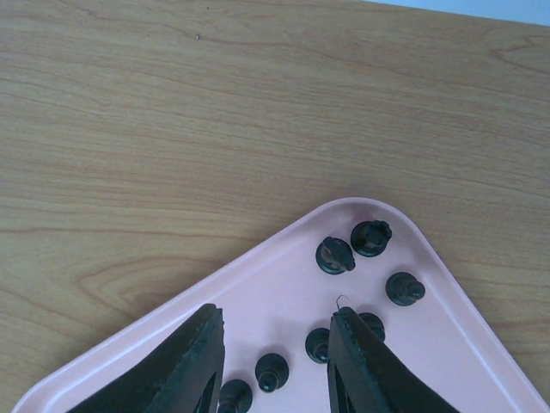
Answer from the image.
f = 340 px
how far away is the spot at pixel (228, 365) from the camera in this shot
approx. 0.160 m
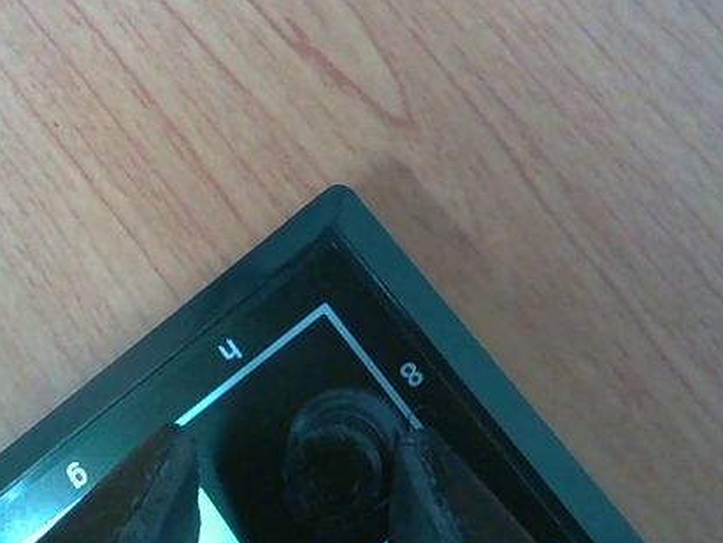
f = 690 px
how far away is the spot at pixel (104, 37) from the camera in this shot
approx. 0.131 m
